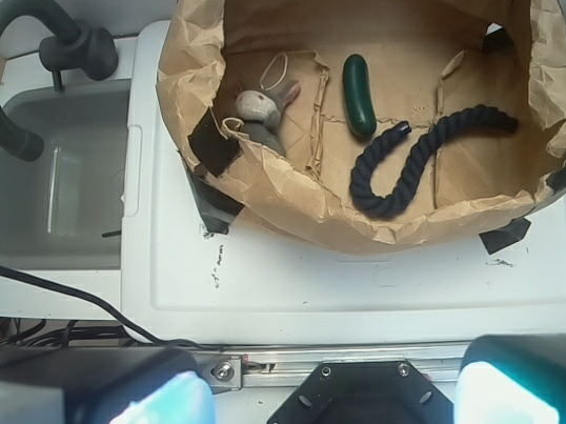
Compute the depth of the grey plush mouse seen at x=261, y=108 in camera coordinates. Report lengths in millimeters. 256
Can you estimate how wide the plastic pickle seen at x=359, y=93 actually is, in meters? 0.021
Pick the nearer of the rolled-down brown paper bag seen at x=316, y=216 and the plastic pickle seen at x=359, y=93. rolled-down brown paper bag
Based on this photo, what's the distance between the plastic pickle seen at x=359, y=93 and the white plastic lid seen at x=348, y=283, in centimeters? 15.5
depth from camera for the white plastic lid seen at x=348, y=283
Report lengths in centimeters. 28.4
